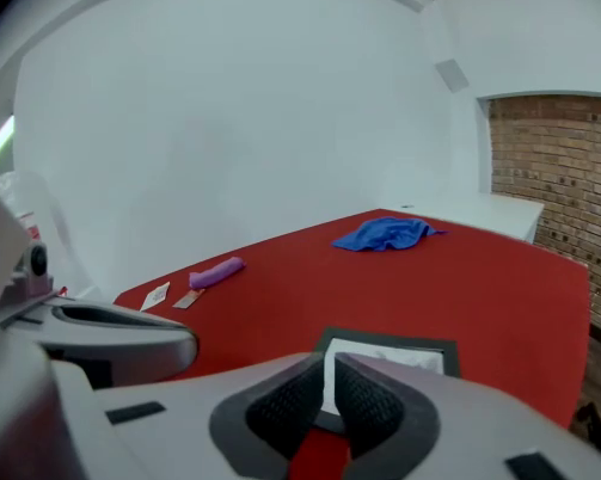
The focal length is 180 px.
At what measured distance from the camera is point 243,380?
6.1 cm

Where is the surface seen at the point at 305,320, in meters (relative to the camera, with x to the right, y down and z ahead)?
(0.005, 0.116, 0.244)

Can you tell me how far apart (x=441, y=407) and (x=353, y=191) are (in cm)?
80.9

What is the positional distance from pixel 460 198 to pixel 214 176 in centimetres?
118.0

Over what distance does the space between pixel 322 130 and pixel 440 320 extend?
74.8 cm

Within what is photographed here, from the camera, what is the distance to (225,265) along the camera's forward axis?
46.0 cm

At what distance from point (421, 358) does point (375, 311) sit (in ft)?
0.322

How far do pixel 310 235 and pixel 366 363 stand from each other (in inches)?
22.06

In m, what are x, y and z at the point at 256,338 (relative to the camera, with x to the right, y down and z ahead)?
(-0.066, 0.137, 0.231)

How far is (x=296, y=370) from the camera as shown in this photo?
2.92 inches

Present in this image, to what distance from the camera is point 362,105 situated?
700 mm

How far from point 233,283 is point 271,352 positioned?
0.814 feet

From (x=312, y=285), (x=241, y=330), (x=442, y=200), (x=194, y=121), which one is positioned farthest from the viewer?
(x=442, y=200)

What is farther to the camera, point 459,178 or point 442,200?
point 459,178

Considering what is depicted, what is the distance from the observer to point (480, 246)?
301 millimetres

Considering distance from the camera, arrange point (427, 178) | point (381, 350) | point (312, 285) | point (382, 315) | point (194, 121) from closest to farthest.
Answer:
point (381, 350) → point (382, 315) → point (312, 285) → point (194, 121) → point (427, 178)

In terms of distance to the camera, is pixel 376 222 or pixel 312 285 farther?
pixel 376 222

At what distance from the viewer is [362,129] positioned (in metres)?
0.724

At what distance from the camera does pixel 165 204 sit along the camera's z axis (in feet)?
1.886

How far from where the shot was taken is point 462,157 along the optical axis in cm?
89.8

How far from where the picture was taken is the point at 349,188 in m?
0.765

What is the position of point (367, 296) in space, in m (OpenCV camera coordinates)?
(0.104, 0.088, 0.259)

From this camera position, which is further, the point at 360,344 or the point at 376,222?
the point at 376,222
